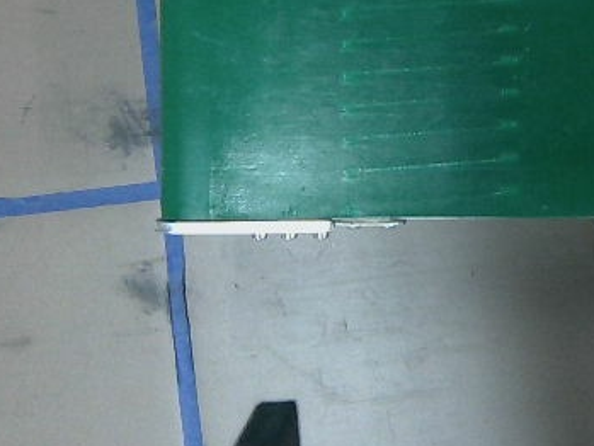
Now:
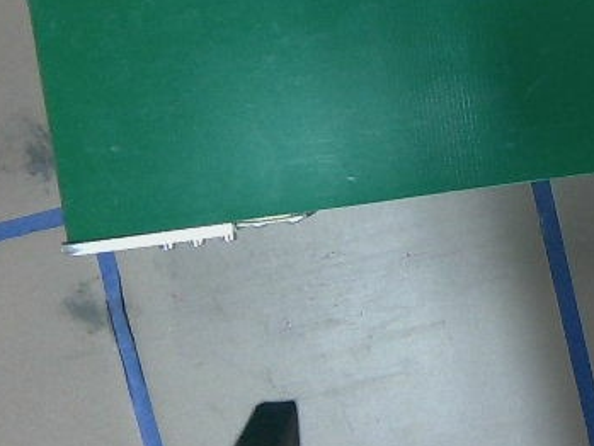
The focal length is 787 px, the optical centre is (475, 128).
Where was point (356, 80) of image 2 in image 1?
[470, 100]
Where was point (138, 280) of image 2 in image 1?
[203, 265]
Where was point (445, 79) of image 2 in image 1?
[554, 110]
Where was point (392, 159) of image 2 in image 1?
[494, 180]
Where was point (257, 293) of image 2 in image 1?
[320, 293]
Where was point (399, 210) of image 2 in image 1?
[470, 228]
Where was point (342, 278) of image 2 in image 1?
[406, 288]
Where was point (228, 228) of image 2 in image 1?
[325, 226]
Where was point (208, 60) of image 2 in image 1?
[330, 62]
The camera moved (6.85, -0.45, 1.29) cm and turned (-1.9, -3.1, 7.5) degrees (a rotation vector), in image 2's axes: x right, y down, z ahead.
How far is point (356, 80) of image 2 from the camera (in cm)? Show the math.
Same point in image 1: (470, 100)
Lens distortion: small
Corrected for the turn = (470, 100) rotated by (1.9, 3.1, -7.5) degrees = (507, 72)
Shift in x = 507 - 356 = 151 px
Pixels from centre = 507 - 475 = 32 px
Depth = (focal length × move right - pixels from centre × move ahead) / shift = (787 × 6.85 - 32 × 1.29) / 151 = (5390.95 - 41.28) / 151 = 5349.67 / 151 = 35.4 cm
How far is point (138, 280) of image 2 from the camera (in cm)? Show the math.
Same point in image 1: (203, 265)
Lens distortion: small
Corrected for the turn = (203, 265) rotated by (1.9, 3.1, -7.5) degrees = (269, 267)
Shift in x = 269 - 138 = 131 px
Pixels from centre = 269 - 475 = -206 px
Depth = (focal length × move right - pixels from centre × move ahead) / shift = (787 × 6.85 - (-206) × 1.29) / 131 = (5390.95 - (-265.74)) / 131 = 5656.69 / 131 = 43.2 cm
